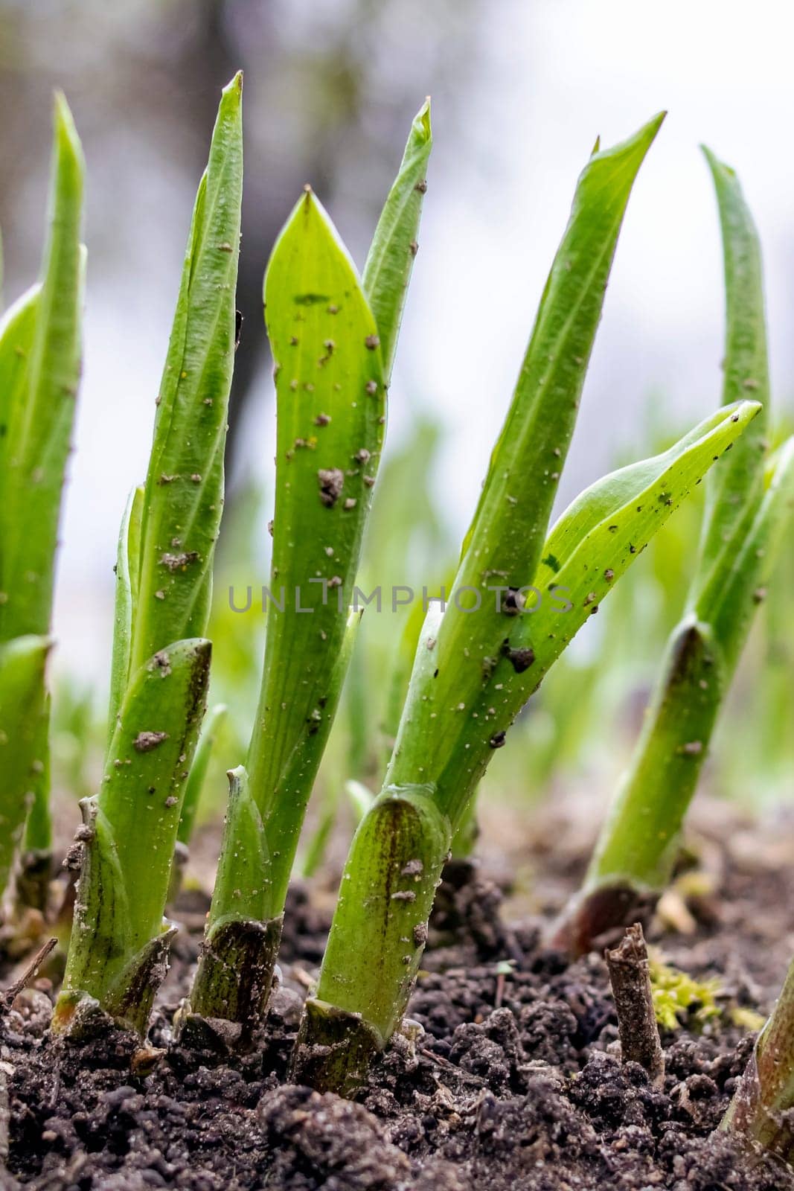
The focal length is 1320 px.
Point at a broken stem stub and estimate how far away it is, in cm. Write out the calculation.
Location: (636, 1004)
Edge pixels: (626, 928), (654, 1085)
Size in pixels = sqrt((654 - 626)^2 + (1085 - 928)^2) = 159 px
Actual size ≈ 2.3 cm
Depth = focal length * actual size / size in pixels = 1320 * 2.3 / 159 = 19.1 cm
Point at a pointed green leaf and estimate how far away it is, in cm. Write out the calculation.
Location: (313, 502)
Edge pixels: (277, 912), (319, 204)
Size in pixels = sqrt((319 - 277)^2 + (912 - 204)^2) = 709 px
Actual size ≈ 9.6 cm
Depth = focal length * actual size / size in pixels = 1320 * 9.6 / 709 = 17.9 cm
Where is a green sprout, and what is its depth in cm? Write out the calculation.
Location: (493, 637)
Edge pixels: (321, 1087), (657, 123)
Size in pixels = sqrt((657 - 321)^2 + (1087 - 123)^2) = 1021 px
Actual size ≈ 14.0 cm
Depth = focal length * actual size / size in pixels = 1320 * 14.0 / 1021 = 18.1 cm
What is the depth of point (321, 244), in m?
0.170
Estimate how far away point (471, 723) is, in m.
0.183
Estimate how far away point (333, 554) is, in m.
0.181
